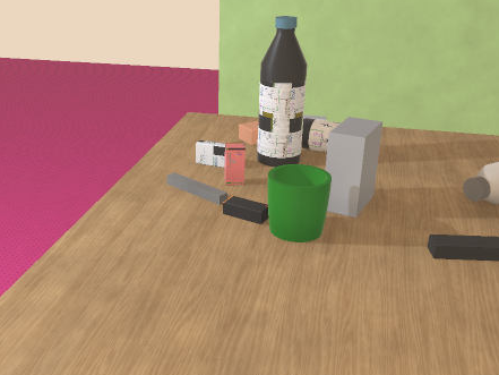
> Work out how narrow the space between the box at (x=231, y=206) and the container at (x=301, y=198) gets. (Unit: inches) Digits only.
0.3
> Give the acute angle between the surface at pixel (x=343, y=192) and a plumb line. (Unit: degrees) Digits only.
0
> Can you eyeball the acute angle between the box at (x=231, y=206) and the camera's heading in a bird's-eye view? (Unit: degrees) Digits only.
62
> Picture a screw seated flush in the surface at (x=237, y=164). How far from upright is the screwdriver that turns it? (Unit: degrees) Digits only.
90
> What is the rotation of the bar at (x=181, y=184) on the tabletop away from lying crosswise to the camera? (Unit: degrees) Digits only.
40
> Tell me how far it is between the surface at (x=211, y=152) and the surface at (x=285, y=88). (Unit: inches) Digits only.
5.6
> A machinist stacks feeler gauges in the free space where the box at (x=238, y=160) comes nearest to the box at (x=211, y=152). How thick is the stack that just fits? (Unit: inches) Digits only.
1.6
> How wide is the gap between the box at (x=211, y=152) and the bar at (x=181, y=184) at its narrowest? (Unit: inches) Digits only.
2.9
